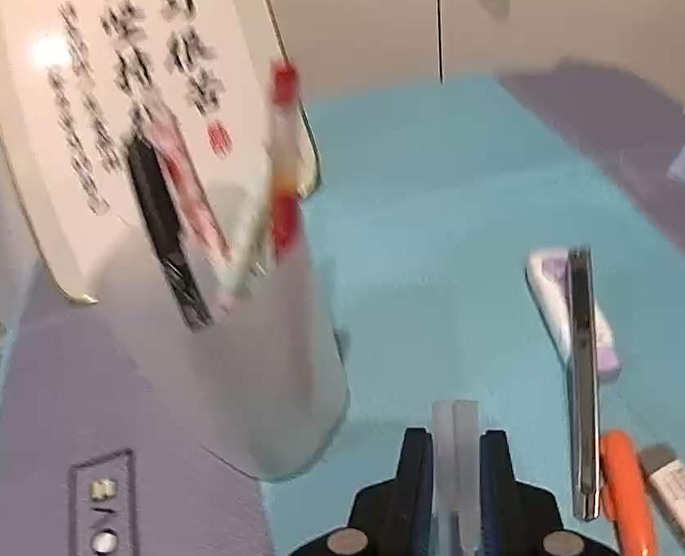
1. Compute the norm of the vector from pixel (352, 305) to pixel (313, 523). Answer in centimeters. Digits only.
11.3
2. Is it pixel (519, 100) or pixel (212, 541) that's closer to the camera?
pixel (212, 541)
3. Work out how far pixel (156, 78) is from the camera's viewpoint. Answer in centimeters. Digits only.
28.1
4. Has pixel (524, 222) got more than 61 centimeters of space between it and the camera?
no
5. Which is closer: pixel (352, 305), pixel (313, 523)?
pixel (313, 523)
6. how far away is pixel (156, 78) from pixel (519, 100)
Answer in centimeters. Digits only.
29.2
